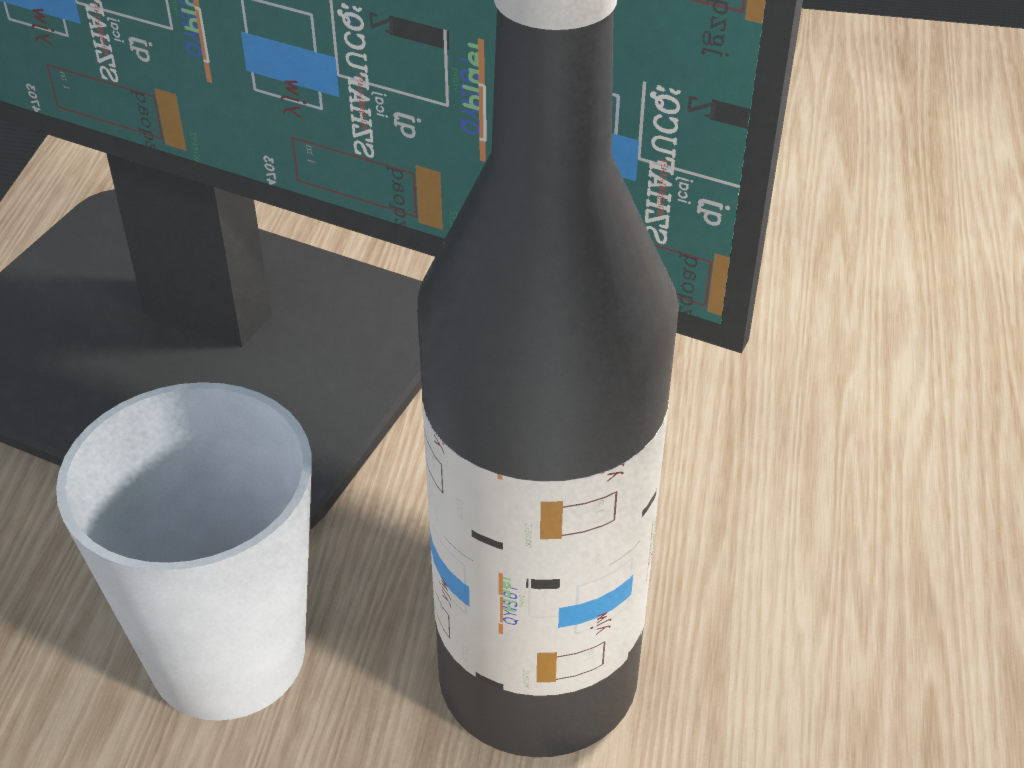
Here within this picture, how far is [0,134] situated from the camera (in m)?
2.355

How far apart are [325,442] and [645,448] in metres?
0.227

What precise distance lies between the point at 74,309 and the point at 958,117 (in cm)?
49.1

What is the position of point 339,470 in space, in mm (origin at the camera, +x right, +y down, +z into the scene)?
(-73, 36, 609)

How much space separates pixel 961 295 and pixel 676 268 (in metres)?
0.260

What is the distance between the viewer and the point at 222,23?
52.3cm

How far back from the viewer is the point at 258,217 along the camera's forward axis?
0.748 m

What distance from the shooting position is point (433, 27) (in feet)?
1.580

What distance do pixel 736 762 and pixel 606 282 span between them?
0.722 ft

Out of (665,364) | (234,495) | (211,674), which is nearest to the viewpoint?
(665,364)

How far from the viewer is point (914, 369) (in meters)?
0.668

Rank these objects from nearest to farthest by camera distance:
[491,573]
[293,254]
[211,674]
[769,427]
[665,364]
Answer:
1. [665,364]
2. [491,573]
3. [211,674]
4. [769,427]
5. [293,254]

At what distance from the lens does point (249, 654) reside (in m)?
0.504

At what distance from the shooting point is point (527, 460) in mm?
413

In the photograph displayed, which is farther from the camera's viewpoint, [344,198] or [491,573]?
[344,198]

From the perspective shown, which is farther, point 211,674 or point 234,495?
point 234,495

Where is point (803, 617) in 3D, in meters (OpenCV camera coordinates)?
(0.115, 0.092, 0.568)

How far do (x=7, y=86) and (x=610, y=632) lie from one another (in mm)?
341

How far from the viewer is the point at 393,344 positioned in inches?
26.18

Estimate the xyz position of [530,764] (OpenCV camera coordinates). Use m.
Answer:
(0.007, 0.137, 0.521)

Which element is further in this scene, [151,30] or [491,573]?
[151,30]

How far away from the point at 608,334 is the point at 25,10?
0.309 meters

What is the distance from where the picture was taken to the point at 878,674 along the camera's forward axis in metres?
0.549
